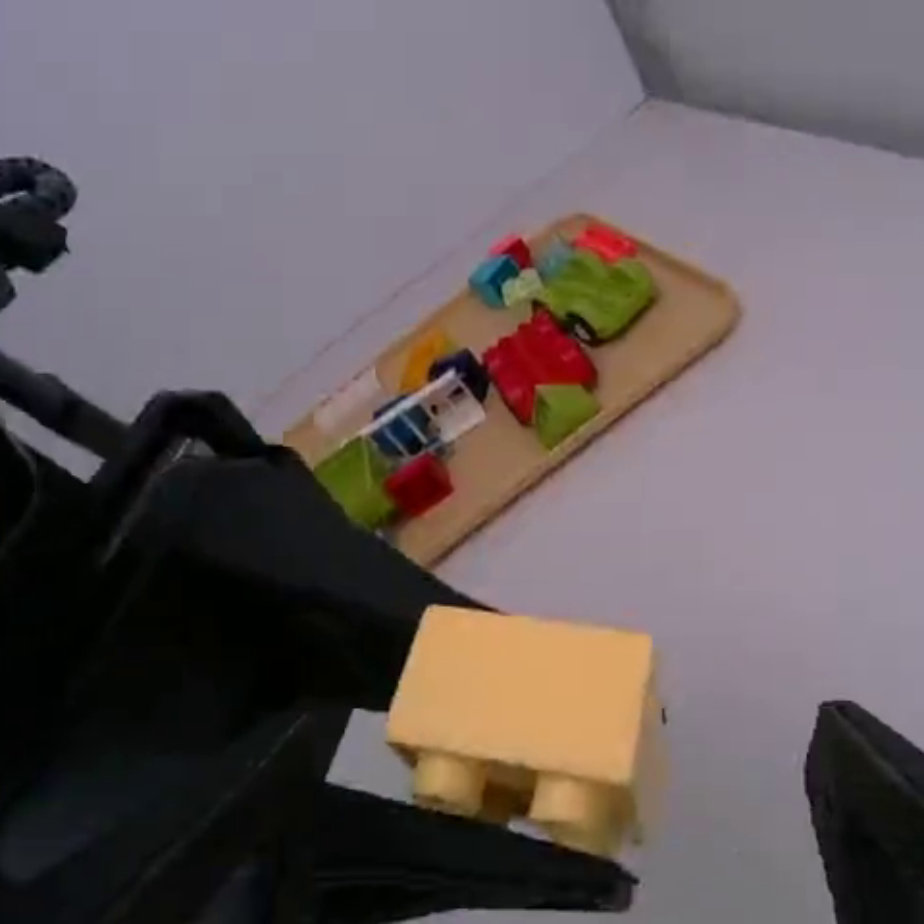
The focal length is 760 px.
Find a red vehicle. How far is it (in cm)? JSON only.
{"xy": [536, 355], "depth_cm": 50.1}
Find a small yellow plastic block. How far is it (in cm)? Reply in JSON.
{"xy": [528, 717], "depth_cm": 9.2}
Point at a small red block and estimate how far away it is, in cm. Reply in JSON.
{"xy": [514, 249], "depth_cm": 62.6}
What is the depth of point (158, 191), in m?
0.65
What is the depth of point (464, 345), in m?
0.61
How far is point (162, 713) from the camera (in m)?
0.11
